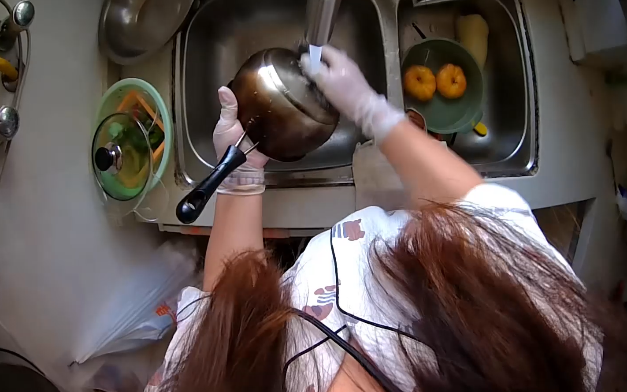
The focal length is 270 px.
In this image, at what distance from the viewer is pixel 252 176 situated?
1.166ft

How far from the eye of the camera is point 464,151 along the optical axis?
0.583 metres

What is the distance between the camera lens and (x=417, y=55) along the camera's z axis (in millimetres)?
893

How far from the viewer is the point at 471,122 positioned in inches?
20.19

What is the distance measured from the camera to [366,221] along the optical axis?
0.333m

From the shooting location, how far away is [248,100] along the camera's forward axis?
32.0 cm

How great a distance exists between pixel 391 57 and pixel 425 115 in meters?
0.190

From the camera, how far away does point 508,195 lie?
263 mm

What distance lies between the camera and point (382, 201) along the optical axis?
1.511 ft

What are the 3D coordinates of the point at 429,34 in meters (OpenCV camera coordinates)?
(0.291, -0.390, 0.535)

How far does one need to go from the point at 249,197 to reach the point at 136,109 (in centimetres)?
31.2

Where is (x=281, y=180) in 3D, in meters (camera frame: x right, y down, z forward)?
(-0.078, -0.038, 0.654)

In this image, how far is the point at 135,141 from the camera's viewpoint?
449mm

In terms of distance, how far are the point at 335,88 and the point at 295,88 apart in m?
0.052

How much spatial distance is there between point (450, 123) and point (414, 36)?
0.230 m

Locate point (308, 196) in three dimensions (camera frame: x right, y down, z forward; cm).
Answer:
(-1.0, 0.1, 48.8)
